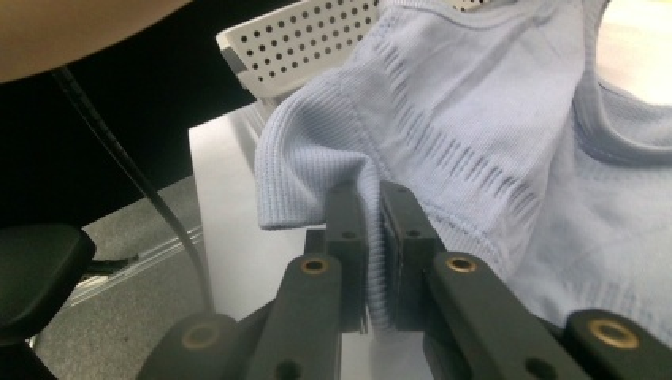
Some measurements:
What's the z-distance of the surface at (171, 170) from the camera? Measure in centimeters.
=> 140.3
Quick one: the surface at (265, 34) nearer the lens than the surface at (628, 79)? Yes or no?
=> No.
Seen from the camera, which is farther off, the surface at (243, 228) or the surface at (476, 125)?
=> surface at (243, 228)
Estimate how far the surface at (265, 34) lies from the surface at (476, 125) in the physical scene. Measure in centimeters.
=> 30.9
Pick the nearer of the surface at (80, 220) and the surface at (379, 110).
=> surface at (379, 110)
Compute the norm of the vector from the surface at (80, 220) to the surface at (379, 110). Measure in centimeters.
=> 166.6
